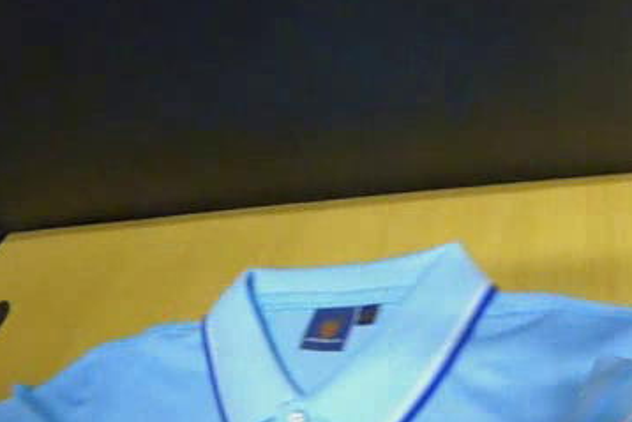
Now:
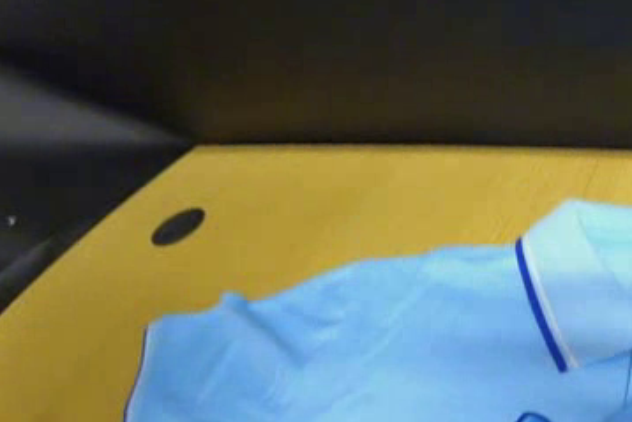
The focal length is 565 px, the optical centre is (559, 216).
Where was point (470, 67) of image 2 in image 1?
[158, 151]
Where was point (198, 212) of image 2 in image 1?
[5, 304]
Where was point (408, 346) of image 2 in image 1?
[127, 419]
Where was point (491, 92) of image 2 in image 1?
[184, 169]
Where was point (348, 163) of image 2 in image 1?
[106, 242]
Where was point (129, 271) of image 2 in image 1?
out of view
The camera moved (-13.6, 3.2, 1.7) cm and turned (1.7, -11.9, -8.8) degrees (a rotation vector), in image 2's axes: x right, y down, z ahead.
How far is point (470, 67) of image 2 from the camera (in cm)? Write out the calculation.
Same point in image 1: (158, 151)
Lens distortion: too large to triangulate
Depth ≈ 34.9 cm
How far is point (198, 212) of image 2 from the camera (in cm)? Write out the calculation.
Same point in image 1: (5, 304)
Lens distortion: too large to triangulate
Depth ≈ 39.1 cm
